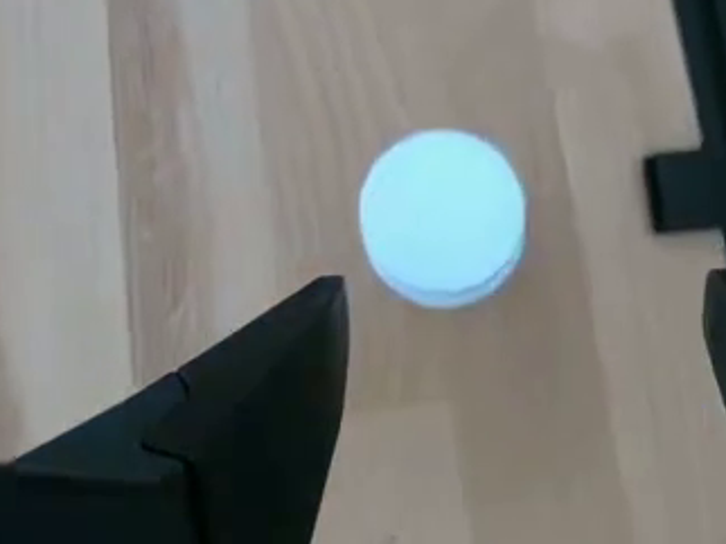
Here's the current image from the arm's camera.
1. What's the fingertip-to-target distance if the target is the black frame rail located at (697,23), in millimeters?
163
